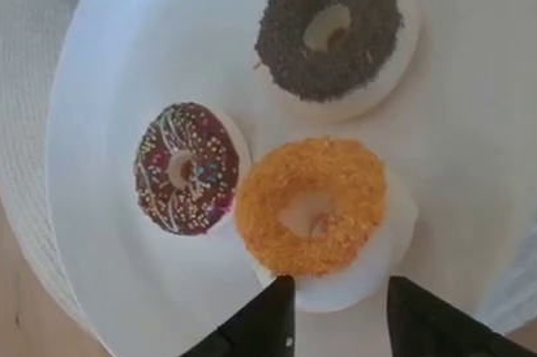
Input: Should the white plate near <476, 168> be moved right or left so that it lands in the horizontal middle of the photo? Answer in JSON.
Output: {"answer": "left"}
Input: Does the white plate near <476, 168> appear to the left or to the right of the orange donut near <312, 206> in the frame? Answer in JSON.
Output: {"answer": "right"}
